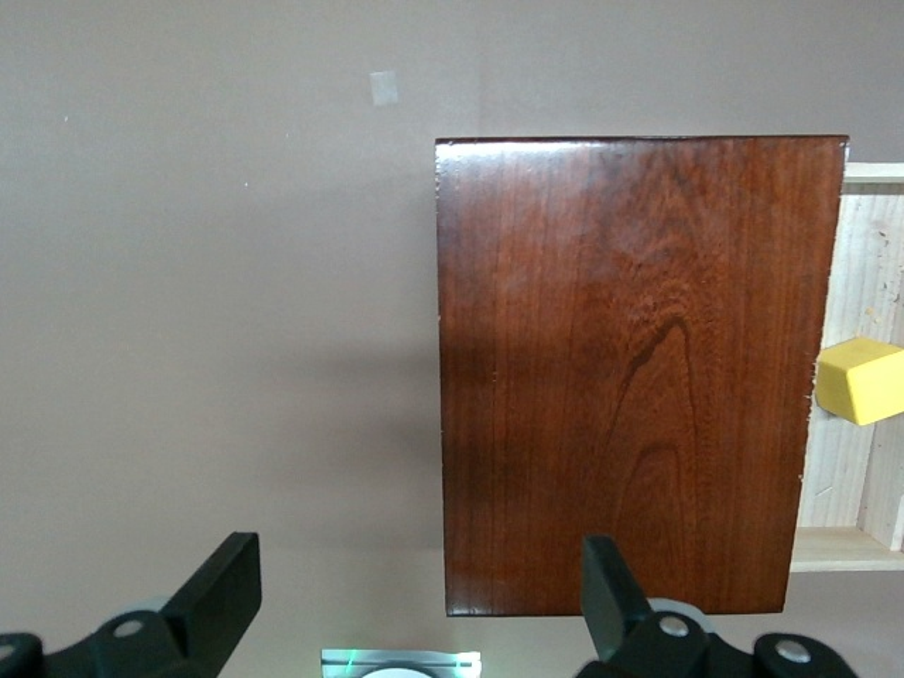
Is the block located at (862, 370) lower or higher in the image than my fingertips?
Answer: higher
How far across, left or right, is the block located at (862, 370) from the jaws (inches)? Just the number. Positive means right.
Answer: +12.5
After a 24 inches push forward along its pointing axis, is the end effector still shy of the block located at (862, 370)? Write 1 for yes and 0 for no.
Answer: 0
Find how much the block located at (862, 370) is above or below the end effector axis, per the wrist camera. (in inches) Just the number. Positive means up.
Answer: +0.8
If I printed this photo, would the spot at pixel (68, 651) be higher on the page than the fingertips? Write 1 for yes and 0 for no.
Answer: 0
